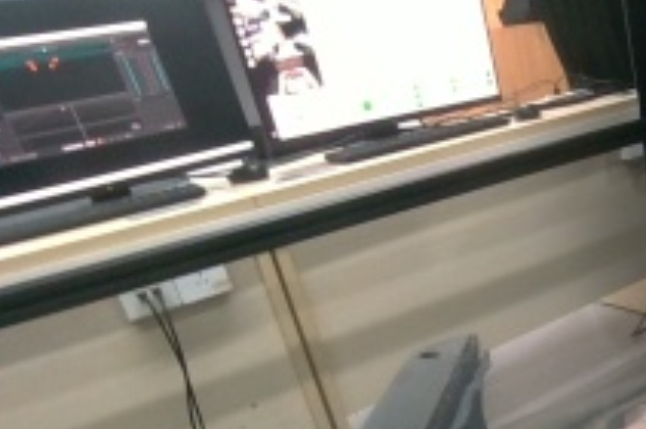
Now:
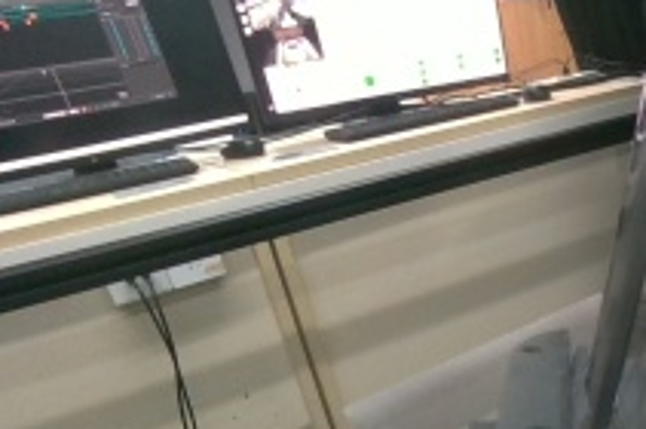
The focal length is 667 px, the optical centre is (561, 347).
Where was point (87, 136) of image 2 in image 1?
[103, 166]
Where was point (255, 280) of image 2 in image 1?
[260, 295]
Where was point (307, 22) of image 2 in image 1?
[308, 54]
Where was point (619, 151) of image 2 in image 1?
[608, 164]
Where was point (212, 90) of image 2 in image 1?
[218, 119]
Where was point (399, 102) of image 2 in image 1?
[397, 125]
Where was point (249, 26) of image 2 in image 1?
[252, 58]
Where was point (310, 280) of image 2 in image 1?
[313, 294]
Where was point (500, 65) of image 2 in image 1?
[492, 87]
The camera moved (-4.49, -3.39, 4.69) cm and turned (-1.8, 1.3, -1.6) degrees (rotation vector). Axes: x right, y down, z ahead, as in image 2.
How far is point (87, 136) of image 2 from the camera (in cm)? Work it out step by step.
Match in image 1: (103, 166)
Lens distortion: small
With the camera's turn undone = (103, 166) rotated by (1.8, -1.3, 1.6) degrees = (82, 127)
Shift in y = 127 − 136 = -9 px, too small to triangulate
Estimated depth ≈ 125.1 cm
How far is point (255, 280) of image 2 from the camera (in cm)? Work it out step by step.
Match in image 1: (260, 295)
Lens distortion: small
With the camera's turn undone = (260, 295) rotated by (1.8, -1.3, 1.6) degrees = (242, 264)
Shift in y = 264 − 280 = -16 px
Pixels from centre = 264 − 347 = -83 px
Depth = (focal length × move down − pixels from centre × move ahead) ÷ shift = (667 × (-3.39) − (-83) × 4.69) ÷ (-16) = (-2261.13 − (-389.27)) ÷ (-16) = -1871.86 ÷ (-16) = 117.0 cm
